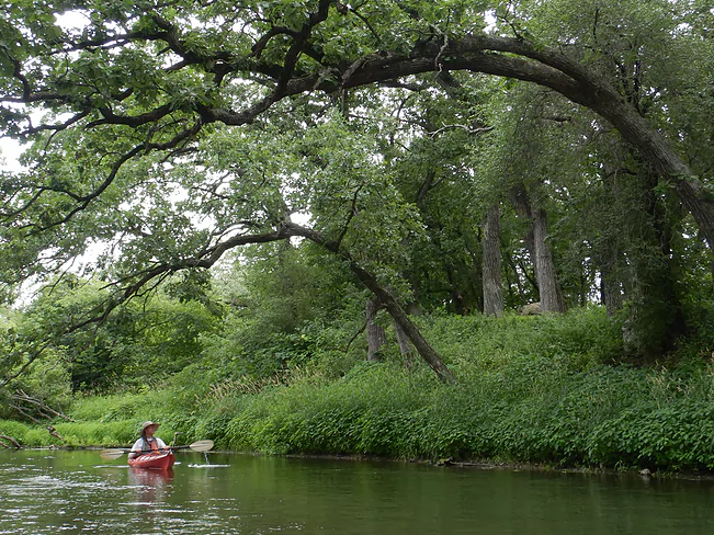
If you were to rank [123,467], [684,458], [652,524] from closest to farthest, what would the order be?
[652,524] → [684,458] → [123,467]

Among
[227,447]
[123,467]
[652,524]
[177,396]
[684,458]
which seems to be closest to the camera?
[652,524]

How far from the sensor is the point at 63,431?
2436 centimetres

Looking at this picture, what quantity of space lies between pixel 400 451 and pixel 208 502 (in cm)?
549

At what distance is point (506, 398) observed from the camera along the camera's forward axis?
14.0 meters

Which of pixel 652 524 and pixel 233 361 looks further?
pixel 233 361

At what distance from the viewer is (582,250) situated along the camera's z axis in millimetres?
14328

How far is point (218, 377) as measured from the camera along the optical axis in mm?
23681

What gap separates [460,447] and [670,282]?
509 cm

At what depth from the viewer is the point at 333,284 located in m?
25.7

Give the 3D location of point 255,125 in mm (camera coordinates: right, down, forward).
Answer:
(-2162, -3011, 15152)

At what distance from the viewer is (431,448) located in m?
13.9

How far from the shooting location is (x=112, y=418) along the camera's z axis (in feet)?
81.8

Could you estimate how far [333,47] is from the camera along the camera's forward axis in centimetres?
1079

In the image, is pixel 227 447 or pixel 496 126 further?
pixel 227 447

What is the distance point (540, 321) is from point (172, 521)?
13.3 meters

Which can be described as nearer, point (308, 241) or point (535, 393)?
point (535, 393)

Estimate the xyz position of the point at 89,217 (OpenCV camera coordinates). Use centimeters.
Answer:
(-512, -95, 1360)

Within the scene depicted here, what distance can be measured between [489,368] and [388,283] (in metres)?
3.08

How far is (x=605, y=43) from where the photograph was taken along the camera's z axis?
13.0m

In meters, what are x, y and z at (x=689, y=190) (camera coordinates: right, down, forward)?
(5.47, -1.29, 12.23)

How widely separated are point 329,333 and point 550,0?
1284cm

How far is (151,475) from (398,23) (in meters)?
9.66
